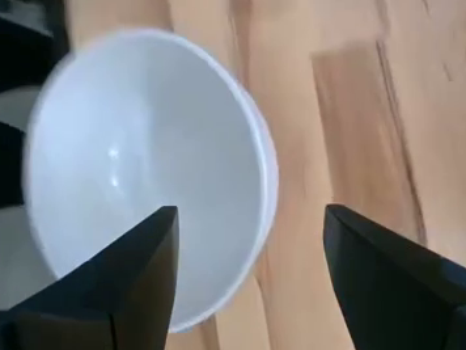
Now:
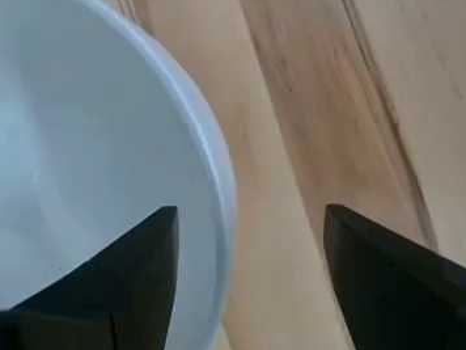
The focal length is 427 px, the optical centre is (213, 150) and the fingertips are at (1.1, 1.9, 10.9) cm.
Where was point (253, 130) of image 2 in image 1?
[307, 158]
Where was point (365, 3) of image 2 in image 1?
[399, 80]
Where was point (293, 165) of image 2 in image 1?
[332, 186]
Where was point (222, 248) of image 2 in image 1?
[257, 230]
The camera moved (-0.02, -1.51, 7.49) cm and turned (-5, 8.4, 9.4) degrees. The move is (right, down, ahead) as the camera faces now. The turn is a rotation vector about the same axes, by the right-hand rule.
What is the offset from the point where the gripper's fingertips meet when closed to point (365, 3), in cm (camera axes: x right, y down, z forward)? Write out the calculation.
Same point in image 1: (399, 80)
Lens distortion: small
Corrected for the turn = (399, 80) rotated by (5, -8.4, -9.4) degrees = (315, 22)
Parallax in x = 315 - 365 = -50 px
Pixels from centre = 315 - 213 = 102 px
Depth = (focal length * move right - pixels from centre * move ahead) / parallax = (427 * (-0.02) - 102 * 7.49) / (-50) = (-8.54 - 763.98) / (-50) = -772.52 / (-50) = 15.5 cm
Right of the camera = (x - centre x) * depth / focal length = (365 - 213) * 15.5 / 427 = 5.5 cm
Down from the camera = (y - centre y) * depth / focal length = (3 - 150) * 15.5 / 427 = -5.3 cm
From the fingertips = (right, down, depth) - fingertips = (5.5, -5.3, 15.5) - (1.1, 1.9, 10.9) = (4.4, -7.2, 4.6) cm
Would closing now pinch that exact spot? no
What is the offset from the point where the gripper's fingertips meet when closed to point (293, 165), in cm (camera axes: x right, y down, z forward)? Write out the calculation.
Same point in image 1: (332, 186)
Lens distortion: small
Corrected for the turn = (332, 186) rotated by (5, -8.4, -9.4) degrees = (268, 134)
Parallax in y = 134 - 165 = -31 px
Pixels from centre = 134 - 150 = -16 px
Depth = (focal length * move down - pixels from centre * move ahead) / parallax = (427 * (-1.51) - (-16) * 7.49) / (-31) = (-644.77 - (-119.84)) / (-31) = -524.93 / (-31) = 16.9 cm
Right of the camera = (x - centre x) * depth / focal length = (293 - 213) * 16.9 / 427 = 3.2 cm
Down from the camera = (y - centre y) * depth / focal length = (165 - 150) * 16.9 / 427 = 0.6 cm
From the fingertips = (right, down, depth) - fingertips = (3.2, 0.6, 16.9) - (1.1, 1.9, 10.9) = (2.1, -1.3, 6.0) cm
Would closing now pinch that exact spot? no
